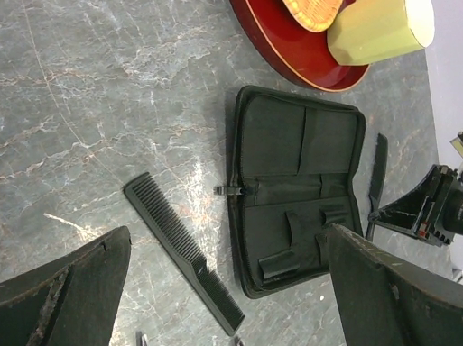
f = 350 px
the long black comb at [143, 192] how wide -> 2.6 cm
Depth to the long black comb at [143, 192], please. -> 29.6 cm
